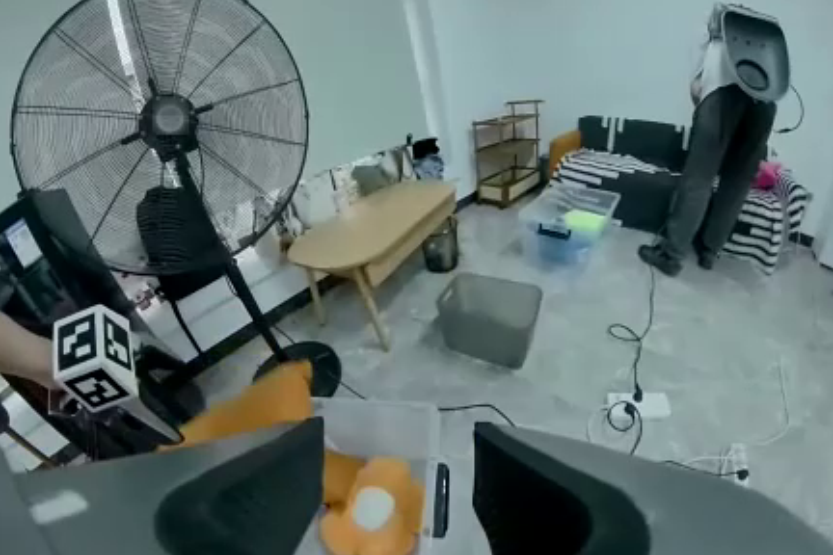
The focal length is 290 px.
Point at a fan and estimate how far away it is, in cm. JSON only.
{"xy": [161, 99], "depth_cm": 51.2}
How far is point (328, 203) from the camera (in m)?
1.60
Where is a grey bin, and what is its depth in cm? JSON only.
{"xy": [486, 318], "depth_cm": 95.6}
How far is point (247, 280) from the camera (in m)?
1.32
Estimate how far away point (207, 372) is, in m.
1.27
